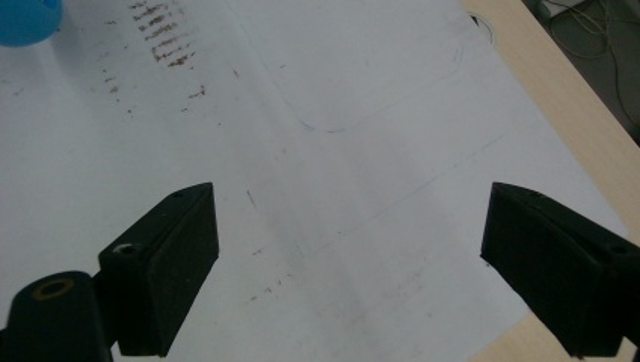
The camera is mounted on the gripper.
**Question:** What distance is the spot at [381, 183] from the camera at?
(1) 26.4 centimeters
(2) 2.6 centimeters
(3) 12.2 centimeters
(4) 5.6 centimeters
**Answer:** (1)

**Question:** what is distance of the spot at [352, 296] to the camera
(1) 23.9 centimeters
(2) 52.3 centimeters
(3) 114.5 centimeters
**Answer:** (1)

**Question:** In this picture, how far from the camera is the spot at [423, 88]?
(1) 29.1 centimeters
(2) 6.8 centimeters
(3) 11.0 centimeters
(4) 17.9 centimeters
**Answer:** (1)

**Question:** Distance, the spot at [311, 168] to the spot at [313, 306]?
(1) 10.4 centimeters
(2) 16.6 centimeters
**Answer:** (1)

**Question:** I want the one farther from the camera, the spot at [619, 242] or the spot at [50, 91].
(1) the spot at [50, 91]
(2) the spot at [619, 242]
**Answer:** (1)

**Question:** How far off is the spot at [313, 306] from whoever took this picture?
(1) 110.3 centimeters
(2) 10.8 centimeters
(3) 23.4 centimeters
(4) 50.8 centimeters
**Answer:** (3)

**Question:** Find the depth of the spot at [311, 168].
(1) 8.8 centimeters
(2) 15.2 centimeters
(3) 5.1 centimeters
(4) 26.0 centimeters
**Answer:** (4)

